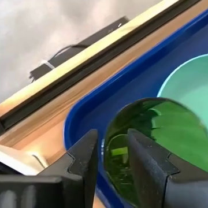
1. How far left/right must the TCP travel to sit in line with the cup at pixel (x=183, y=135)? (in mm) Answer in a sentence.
The TCP must translate sideways to align with the cup at pixel (x=183, y=135), by 63 millimeters right.
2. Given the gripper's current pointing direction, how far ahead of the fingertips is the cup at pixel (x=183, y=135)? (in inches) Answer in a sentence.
Only counting the approach direction, the cup at pixel (x=183, y=135) is forward of the fingertip plane by 1.8 inches.
